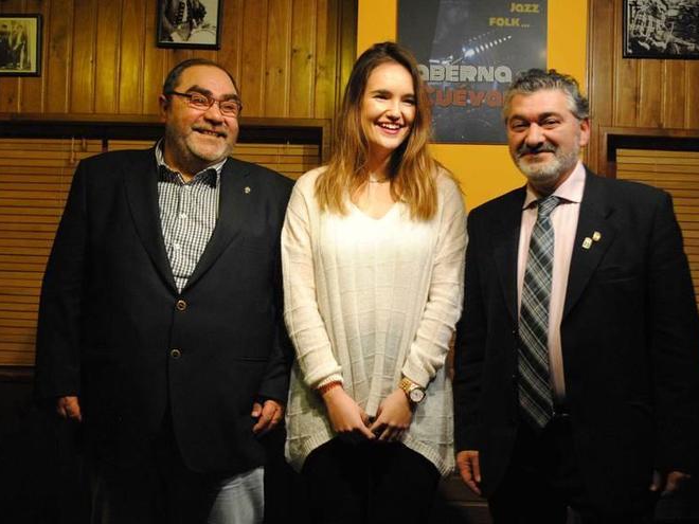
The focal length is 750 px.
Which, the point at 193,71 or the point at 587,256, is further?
the point at 193,71

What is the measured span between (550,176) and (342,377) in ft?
2.52

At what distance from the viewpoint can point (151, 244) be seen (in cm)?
220

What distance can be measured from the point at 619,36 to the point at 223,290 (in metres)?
2.25

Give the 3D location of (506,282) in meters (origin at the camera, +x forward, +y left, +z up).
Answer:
(1.99, -0.42, -0.05)

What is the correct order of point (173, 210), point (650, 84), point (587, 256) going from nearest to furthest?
point (587, 256) < point (173, 210) < point (650, 84)

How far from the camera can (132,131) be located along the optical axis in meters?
3.52

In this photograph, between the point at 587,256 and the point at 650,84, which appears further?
the point at 650,84

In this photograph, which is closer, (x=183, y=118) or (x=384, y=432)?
(x=384, y=432)

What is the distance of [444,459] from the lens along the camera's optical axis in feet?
6.60

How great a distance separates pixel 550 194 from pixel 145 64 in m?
2.16

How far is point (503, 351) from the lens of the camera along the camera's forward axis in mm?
1971

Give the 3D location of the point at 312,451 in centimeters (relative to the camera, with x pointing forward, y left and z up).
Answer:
(198, 10, -50)

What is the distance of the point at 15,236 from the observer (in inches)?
141

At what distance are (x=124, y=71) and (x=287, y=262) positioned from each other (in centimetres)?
183

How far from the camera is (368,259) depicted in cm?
202

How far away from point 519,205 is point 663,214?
379 millimetres

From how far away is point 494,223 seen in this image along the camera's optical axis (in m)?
2.11

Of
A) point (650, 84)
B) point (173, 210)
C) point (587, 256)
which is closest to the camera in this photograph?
point (587, 256)

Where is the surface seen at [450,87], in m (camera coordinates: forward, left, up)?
(3.22, -0.43, 0.75)

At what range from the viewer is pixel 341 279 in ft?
6.65

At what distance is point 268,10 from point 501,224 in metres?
1.87

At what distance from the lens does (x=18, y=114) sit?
137 inches
